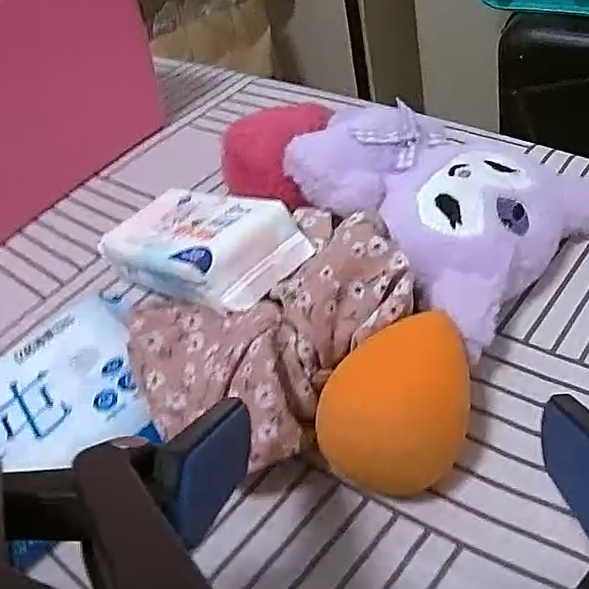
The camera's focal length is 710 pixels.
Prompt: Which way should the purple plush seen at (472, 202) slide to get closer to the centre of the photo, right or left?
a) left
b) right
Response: a) left

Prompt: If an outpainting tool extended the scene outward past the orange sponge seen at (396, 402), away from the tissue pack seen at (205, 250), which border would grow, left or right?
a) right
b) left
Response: a) right

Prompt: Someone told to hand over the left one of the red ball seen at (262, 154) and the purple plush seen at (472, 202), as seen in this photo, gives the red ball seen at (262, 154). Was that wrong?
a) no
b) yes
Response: a) no

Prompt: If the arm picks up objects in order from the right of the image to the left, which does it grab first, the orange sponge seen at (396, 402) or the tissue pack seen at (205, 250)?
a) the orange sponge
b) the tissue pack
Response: a) the orange sponge

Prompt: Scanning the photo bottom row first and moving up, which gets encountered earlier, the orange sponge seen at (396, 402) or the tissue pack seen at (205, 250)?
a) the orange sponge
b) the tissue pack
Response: a) the orange sponge

